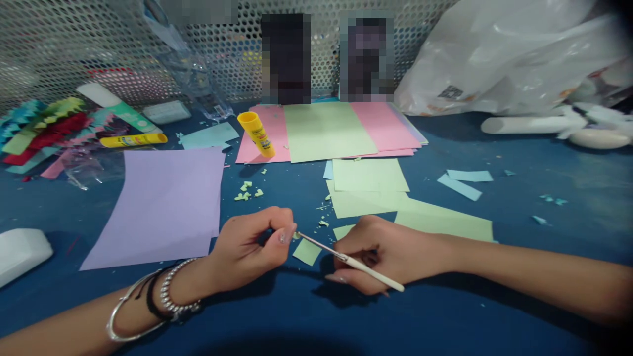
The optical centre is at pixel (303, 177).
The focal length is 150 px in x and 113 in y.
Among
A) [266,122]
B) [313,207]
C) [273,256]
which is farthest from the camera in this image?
[266,122]

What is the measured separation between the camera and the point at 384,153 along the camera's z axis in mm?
259

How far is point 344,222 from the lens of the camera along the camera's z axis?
0.202 meters

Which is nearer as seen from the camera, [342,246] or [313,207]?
[342,246]

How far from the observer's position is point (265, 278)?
17.1cm

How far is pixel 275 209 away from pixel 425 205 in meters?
0.205

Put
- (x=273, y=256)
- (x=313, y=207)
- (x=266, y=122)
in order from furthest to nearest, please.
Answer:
(x=266, y=122), (x=313, y=207), (x=273, y=256)

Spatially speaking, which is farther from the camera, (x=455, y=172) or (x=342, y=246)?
(x=455, y=172)

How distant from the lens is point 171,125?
1.114ft

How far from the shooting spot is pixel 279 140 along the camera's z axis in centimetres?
29.0

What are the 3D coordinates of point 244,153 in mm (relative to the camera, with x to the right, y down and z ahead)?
(-107, -58, 280)

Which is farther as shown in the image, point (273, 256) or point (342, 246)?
point (342, 246)

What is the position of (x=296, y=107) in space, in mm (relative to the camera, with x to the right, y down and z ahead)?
(-16, -210, 347)

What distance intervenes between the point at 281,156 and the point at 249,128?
86 millimetres

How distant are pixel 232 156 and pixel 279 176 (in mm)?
106

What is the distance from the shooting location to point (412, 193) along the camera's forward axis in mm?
220

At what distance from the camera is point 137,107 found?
320mm

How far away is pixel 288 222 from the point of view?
4.75 inches

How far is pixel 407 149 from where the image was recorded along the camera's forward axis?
263 millimetres

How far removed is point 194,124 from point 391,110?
1.391ft

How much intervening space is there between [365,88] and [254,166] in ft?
0.977

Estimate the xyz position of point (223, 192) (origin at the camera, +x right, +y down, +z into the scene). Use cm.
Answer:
(-12.3, 3.1, 23.8)

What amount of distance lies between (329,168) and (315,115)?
0.171 meters
